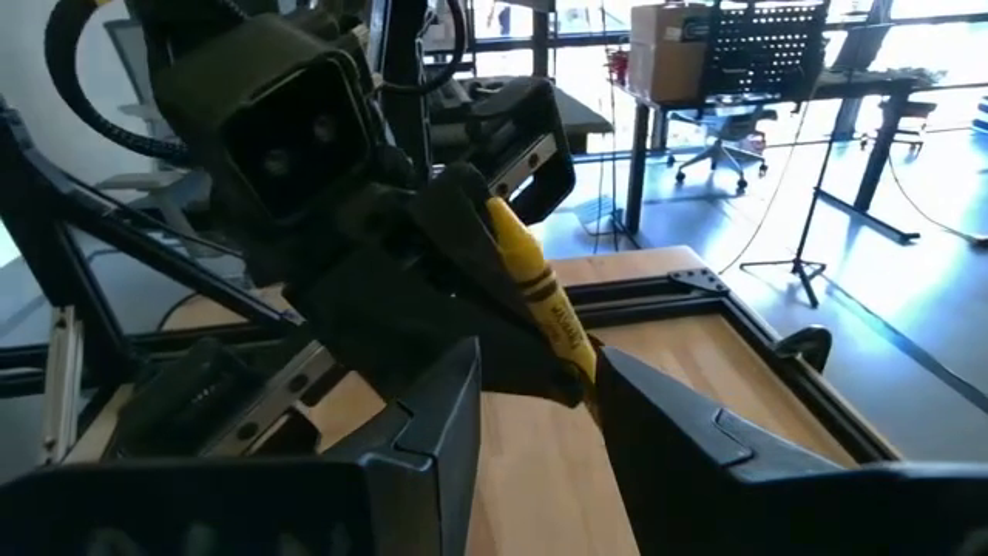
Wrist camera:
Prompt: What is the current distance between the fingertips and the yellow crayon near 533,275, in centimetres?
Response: 2.0 cm away.

